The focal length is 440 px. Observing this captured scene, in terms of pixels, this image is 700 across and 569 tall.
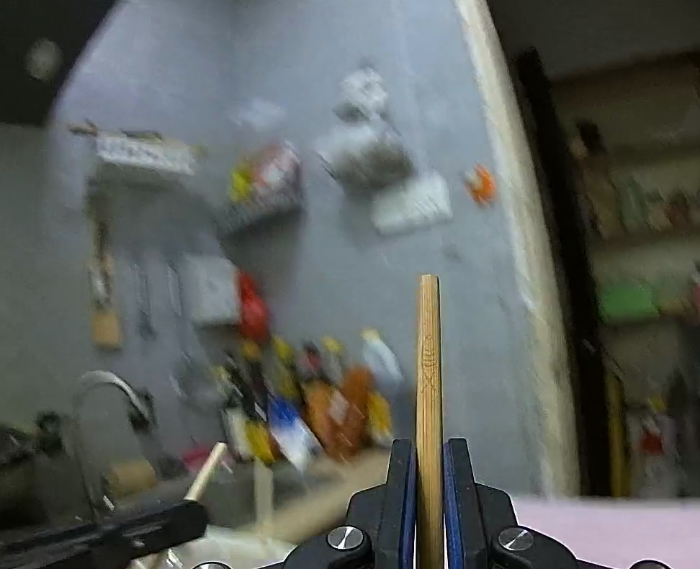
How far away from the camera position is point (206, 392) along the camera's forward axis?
1048 mm

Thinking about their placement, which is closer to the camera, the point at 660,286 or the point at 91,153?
the point at 91,153

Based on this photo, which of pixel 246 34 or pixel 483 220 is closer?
pixel 483 220

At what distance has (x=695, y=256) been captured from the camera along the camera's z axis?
60.58 inches

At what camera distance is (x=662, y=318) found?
1612mm

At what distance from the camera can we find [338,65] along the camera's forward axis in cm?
107.6

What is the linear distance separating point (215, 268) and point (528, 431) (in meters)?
0.81

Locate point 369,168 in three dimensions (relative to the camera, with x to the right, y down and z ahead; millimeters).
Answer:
(35, -242, 908)

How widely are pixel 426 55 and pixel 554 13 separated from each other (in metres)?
1.21

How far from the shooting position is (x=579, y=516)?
397 mm

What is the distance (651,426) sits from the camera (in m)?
1.36

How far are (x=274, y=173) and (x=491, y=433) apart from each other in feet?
2.58

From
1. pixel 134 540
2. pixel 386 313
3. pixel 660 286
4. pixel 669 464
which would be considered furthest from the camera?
pixel 660 286

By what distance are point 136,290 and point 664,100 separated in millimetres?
2252

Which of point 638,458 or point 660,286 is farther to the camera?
point 660,286

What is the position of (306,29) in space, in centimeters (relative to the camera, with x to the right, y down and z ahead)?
(-15.6, -75.5, 115.8)

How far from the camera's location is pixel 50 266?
0.81 m

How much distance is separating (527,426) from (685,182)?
160.4 centimetres

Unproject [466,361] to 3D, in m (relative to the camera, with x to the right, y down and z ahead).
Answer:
(0.231, 0.154, 0.854)

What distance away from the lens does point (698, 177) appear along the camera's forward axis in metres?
1.52

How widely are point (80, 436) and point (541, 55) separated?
2.31 meters

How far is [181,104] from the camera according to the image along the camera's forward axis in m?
1.15

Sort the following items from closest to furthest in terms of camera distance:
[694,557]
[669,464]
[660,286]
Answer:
[694,557] < [669,464] < [660,286]
